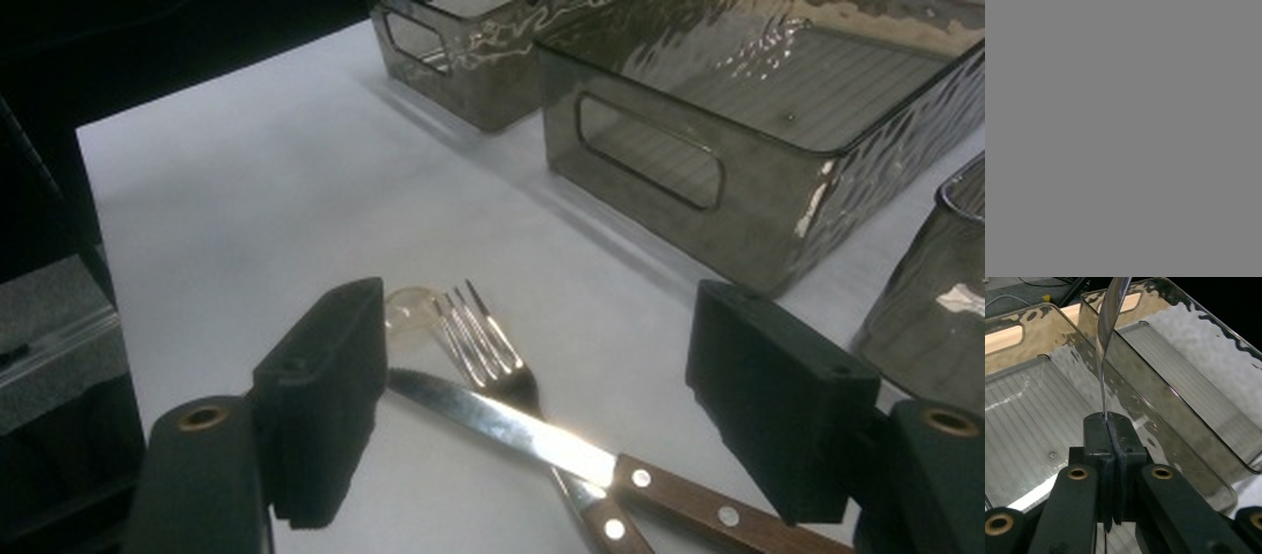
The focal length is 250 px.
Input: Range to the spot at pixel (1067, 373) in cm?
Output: 31.0
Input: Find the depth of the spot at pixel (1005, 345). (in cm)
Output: 26.6
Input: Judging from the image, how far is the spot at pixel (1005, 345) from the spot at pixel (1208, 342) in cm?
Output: 27.0
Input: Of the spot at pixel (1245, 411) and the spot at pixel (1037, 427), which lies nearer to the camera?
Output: spot at pixel (1037, 427)
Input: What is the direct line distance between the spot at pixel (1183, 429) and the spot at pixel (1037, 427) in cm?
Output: 15.0
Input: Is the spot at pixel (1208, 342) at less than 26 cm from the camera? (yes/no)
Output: No
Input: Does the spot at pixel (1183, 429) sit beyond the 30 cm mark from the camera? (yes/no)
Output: No
